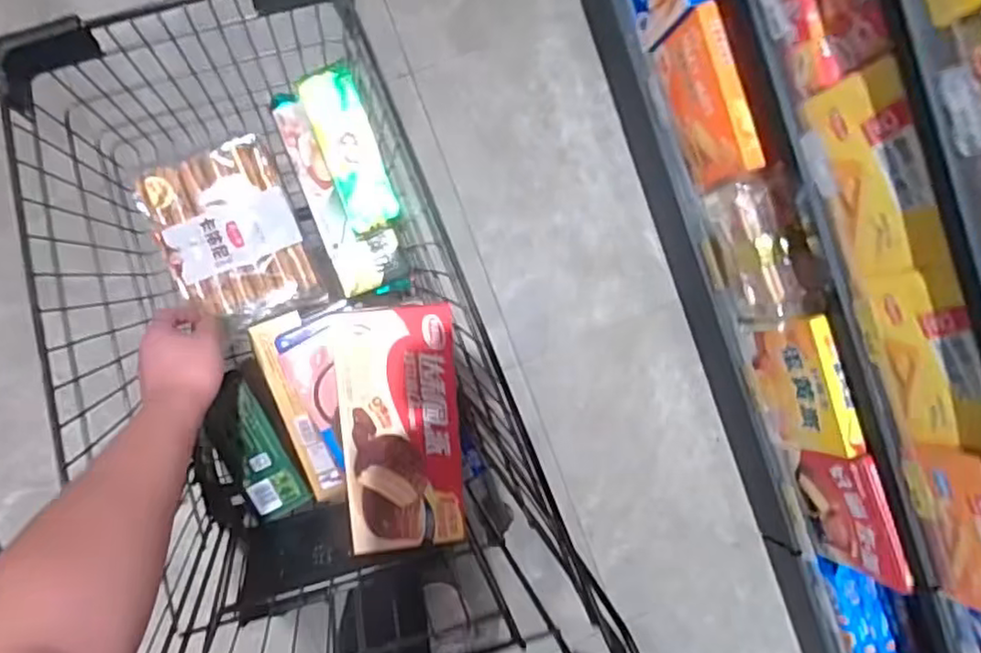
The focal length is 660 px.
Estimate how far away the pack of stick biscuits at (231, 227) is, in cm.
79.0
